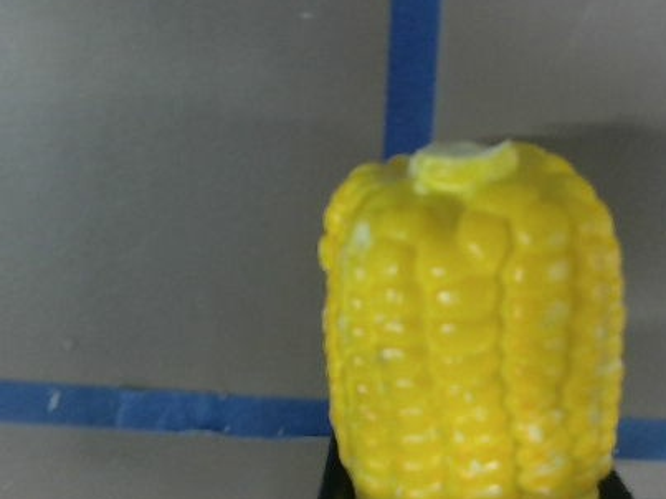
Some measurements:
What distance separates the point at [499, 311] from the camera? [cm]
About 11 centimetres.
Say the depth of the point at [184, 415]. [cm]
About 17 centimetres.
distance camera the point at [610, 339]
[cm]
About 12 centimetres.
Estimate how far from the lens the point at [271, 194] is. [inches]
About 6 inches.
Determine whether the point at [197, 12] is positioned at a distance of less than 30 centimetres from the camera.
Yes.
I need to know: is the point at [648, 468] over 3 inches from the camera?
Yes.
